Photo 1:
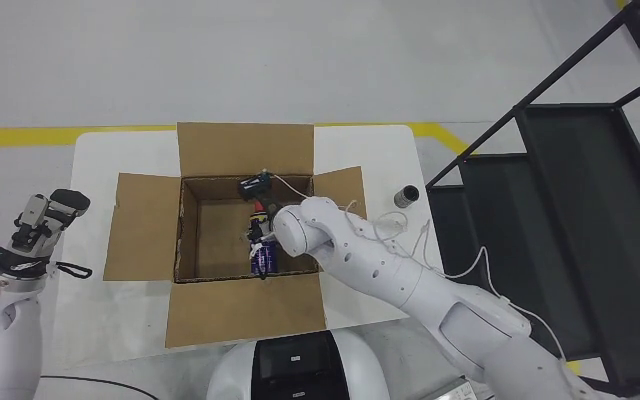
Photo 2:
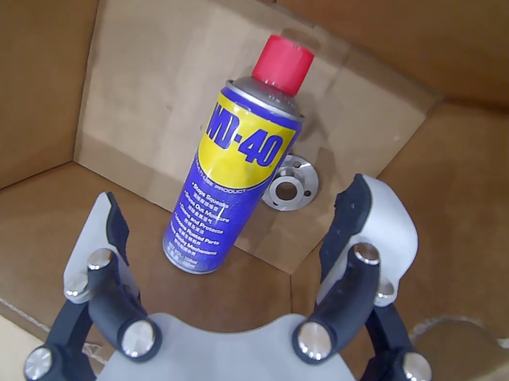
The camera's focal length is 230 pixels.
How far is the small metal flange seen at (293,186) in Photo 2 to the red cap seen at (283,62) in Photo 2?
4.0 inches
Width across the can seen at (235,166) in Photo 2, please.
2.3 inches
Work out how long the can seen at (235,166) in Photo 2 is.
7.7 inches
